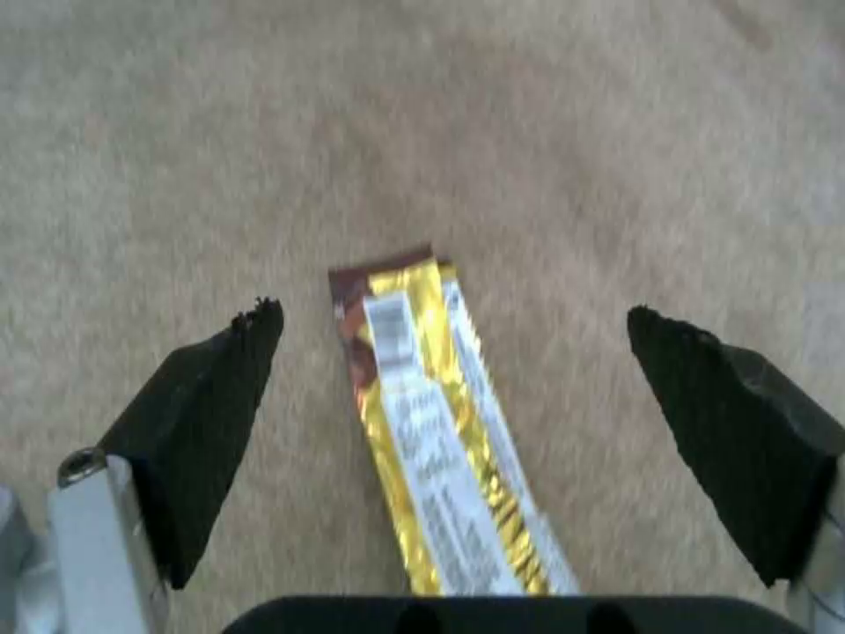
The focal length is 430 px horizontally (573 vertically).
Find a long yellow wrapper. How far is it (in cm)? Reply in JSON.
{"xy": [441, 431], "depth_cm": 21.3}
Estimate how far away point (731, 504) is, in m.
0.088
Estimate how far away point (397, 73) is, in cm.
34.5
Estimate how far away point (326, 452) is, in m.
0.204
